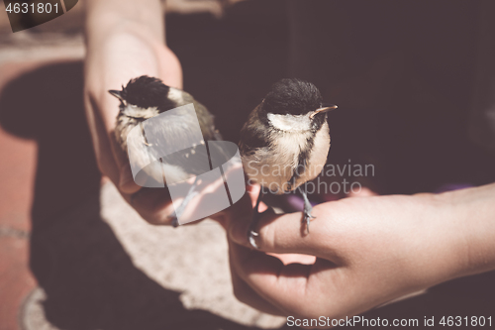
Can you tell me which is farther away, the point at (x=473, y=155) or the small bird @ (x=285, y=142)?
the point at (x=473, y=155)
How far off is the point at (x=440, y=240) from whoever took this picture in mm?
167 mm
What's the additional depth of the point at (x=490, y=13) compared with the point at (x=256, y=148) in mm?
26 mm
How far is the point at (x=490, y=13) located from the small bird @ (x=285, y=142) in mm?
123 mm
